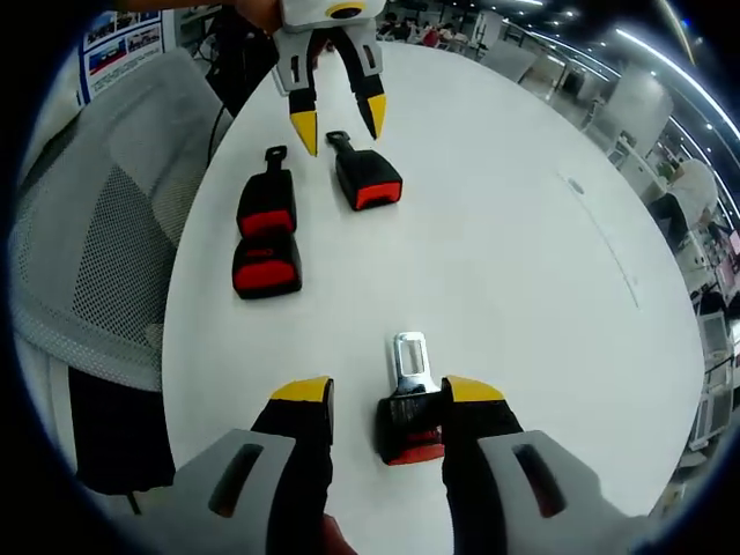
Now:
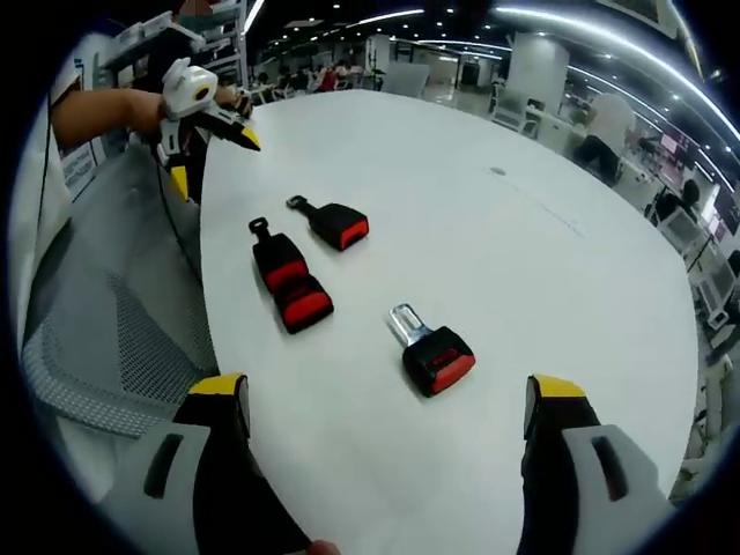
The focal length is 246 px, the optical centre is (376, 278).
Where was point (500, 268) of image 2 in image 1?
[543, 308]
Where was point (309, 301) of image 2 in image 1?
[269, 269]
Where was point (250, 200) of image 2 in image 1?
[283, 125]
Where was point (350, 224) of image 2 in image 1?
[378, 183]
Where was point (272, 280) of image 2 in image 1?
[248, 225]
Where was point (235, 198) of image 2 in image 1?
[270, 119]
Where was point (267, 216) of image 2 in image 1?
[290, 147]
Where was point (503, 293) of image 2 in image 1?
[534, 343]
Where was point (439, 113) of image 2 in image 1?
[532, 104]
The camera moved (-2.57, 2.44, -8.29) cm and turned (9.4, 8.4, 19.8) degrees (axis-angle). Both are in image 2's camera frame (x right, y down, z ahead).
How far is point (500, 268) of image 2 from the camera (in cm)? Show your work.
Match in image 1: (543, 308)
Lens distortion: too large to triangulate
Estimated depth ≈ 31.3 cm
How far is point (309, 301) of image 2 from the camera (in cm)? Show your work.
Match in image 1: (269, 269)
Lens distortion: small
Without the rotation = (269, 269) rotated by (-9.4, -8.4, -19.8) degrees = (232, 357)
Disparity in x = 232 - 309 = -77 px
Pixels from centre = 232 - 376 = -144 px
Depth = (focal length × move right - pixels from centre × move ahead) / disparity = (246 × (-2.57) - (-144) × (-8.29)) / (-77) = (-632.22 - 1193.76) / (-77) = -1825.98 / (-77) = 23.7 cm
